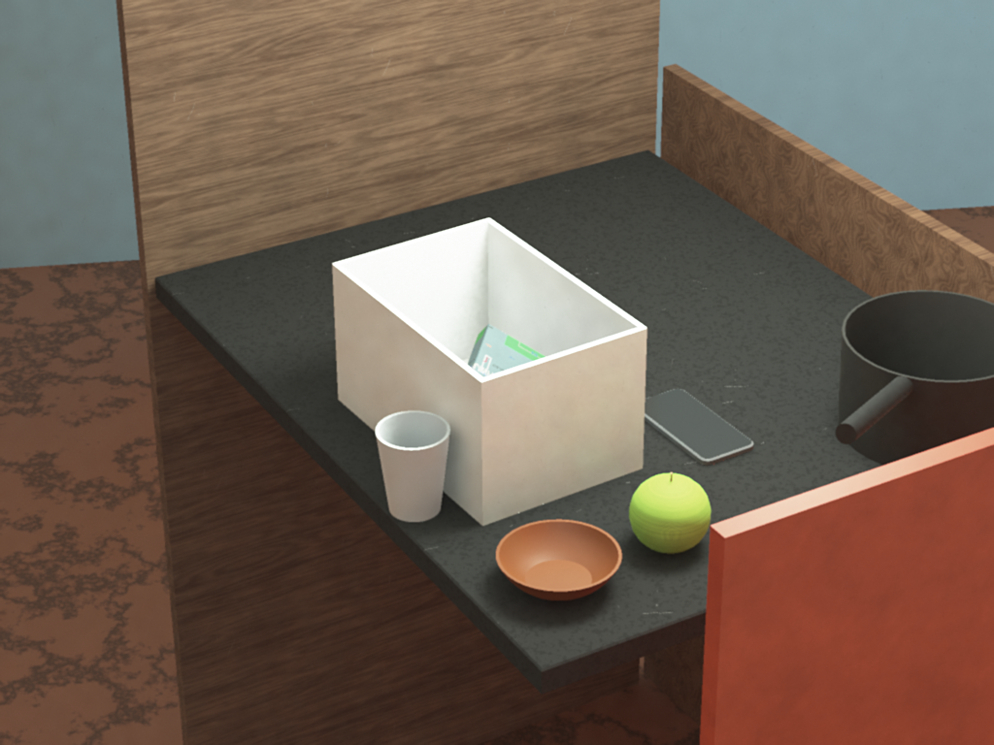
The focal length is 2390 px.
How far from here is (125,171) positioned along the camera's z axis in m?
4.80

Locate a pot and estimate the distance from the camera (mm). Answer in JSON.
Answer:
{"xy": [919, 350], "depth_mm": 2652}

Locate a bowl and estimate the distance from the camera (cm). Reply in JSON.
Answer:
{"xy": [558, 559], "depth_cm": 236.9}

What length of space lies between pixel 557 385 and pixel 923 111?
2.75 metres

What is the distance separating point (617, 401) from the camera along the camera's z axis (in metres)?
2.46

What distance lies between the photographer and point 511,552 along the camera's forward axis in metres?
2.35

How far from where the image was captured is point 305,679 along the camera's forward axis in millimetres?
3315

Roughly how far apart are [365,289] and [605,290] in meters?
0.45

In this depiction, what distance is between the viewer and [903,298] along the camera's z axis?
261.9 cm

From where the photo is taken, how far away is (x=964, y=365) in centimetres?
264.5

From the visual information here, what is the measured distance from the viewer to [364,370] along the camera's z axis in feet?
8.43

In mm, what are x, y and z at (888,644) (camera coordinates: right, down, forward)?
(329, 228, 2002)

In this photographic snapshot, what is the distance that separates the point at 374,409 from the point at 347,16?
0.56m

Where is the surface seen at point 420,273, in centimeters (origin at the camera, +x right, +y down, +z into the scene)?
(-8.4, -11.0, 262.7)

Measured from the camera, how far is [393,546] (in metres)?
3.29

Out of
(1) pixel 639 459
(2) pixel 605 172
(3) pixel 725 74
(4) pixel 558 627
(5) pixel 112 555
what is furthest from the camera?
(3) pixel 725 74

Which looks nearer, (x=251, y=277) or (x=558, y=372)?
(x=558, y=372)

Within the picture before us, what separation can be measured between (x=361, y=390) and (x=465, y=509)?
21.5cm

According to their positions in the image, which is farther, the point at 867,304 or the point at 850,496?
the point at 867,304
